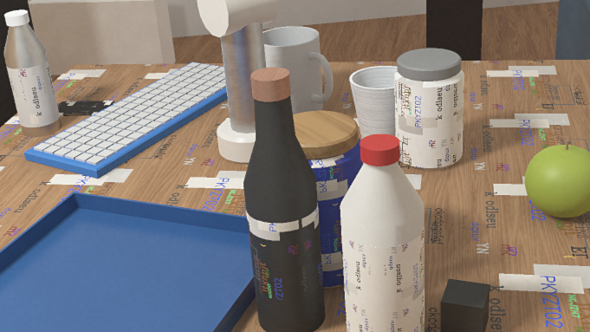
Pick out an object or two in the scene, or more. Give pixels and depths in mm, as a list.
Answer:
- jar (429, 107): 940 mm
- mug (300, 65): 1110 mm

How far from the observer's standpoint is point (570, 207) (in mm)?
836

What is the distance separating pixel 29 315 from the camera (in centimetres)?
77.3

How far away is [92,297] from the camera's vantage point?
2.599ft

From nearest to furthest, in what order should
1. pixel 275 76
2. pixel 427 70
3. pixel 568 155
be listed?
pixel 275 76 → pixel 568 155 → pixel 427 70

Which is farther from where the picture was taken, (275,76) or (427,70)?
(427,70)

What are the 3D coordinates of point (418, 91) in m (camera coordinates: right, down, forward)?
(0.137, -0.083, 0.935)

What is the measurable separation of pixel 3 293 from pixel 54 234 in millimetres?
110

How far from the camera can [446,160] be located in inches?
38.31

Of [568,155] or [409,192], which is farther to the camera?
[568,155]

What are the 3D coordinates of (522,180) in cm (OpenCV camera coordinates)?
(25.4, 1.6, 94.4)

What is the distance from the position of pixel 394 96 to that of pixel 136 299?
41.0 cm

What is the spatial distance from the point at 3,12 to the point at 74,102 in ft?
3.70

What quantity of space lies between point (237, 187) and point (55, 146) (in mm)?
269

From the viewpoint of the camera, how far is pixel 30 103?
1.13m

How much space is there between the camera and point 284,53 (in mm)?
1100

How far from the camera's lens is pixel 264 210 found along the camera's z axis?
2.197ft

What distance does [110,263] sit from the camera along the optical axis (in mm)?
843
